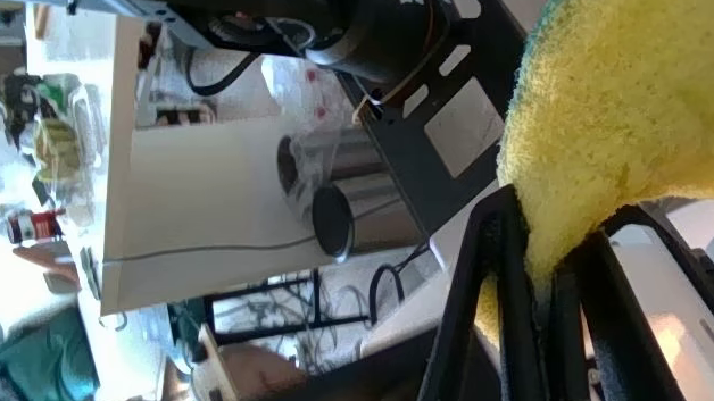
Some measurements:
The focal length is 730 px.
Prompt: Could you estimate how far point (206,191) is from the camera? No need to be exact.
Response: ~1.9 m

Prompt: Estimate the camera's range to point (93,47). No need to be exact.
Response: ~1.4 m

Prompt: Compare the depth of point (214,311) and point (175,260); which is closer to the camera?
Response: Point (175,260)

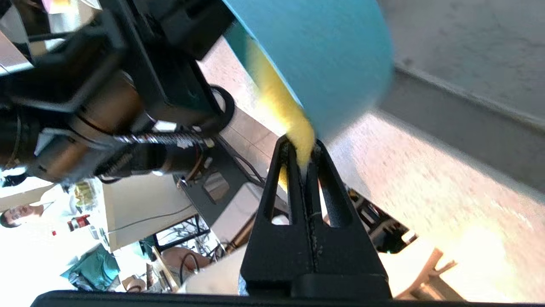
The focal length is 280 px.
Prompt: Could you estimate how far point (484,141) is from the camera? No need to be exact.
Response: ~0.3 m

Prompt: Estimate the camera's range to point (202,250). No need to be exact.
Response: ~2.4 m

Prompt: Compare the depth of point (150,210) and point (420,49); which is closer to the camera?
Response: Point (420,49)

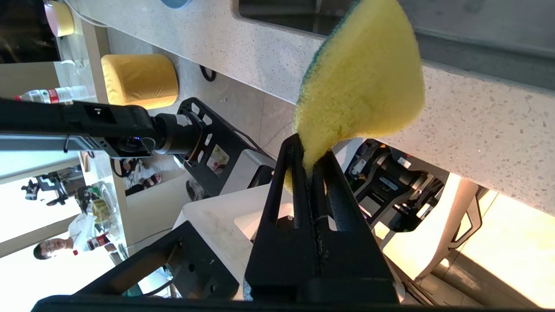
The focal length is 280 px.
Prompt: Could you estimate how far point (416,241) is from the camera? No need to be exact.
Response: ~1.0 m

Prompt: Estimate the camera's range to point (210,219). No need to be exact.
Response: ~0.3 m

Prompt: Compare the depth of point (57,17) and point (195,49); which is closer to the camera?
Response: Point (195,49)

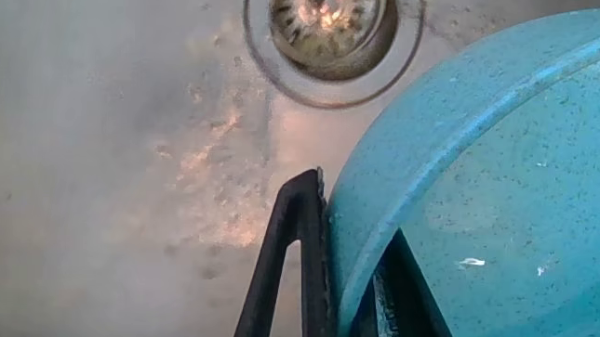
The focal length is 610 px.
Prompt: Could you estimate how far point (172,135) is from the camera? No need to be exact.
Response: ~0.4 m

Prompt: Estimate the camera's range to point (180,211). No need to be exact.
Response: ~0.4 m

